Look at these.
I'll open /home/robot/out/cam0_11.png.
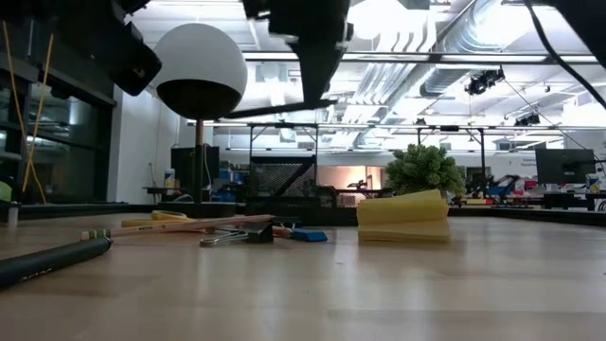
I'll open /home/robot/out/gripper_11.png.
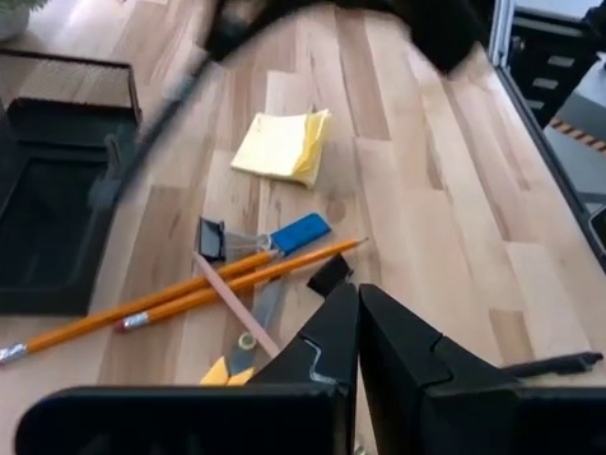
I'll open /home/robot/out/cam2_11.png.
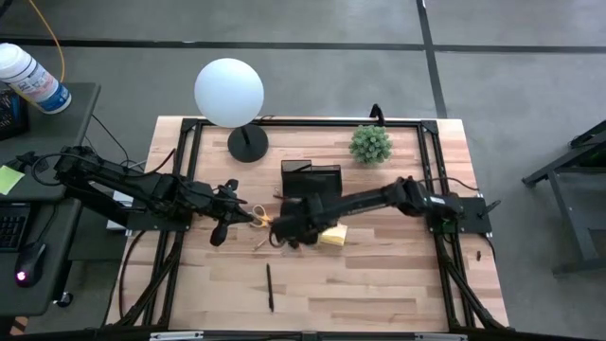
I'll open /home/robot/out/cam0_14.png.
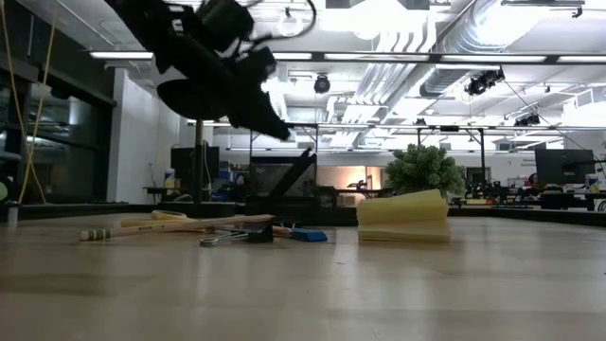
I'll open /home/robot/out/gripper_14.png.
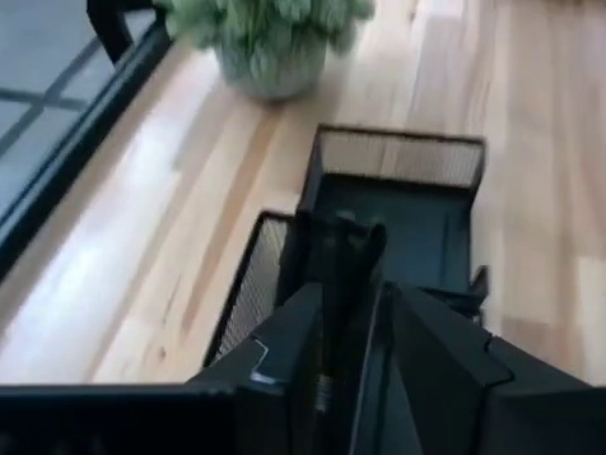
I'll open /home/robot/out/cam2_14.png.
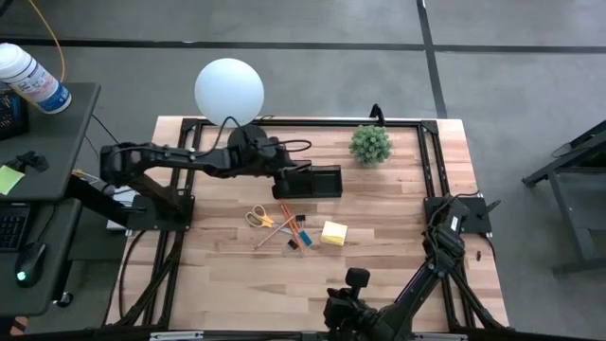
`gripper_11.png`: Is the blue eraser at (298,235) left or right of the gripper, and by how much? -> The side offset from the fingertips to the blue eraser at (298,235) works out to 3.3 cm to the left.
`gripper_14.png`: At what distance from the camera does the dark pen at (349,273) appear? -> From where the picture was taken, the dark pen at (349,273) is about 15.9 cm away.
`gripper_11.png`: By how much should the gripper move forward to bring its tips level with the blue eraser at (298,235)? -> Ignoring sideways offset, the blue eraser at (298,235) is ahead of the fingertips along the approach axis by 20.4 cm.
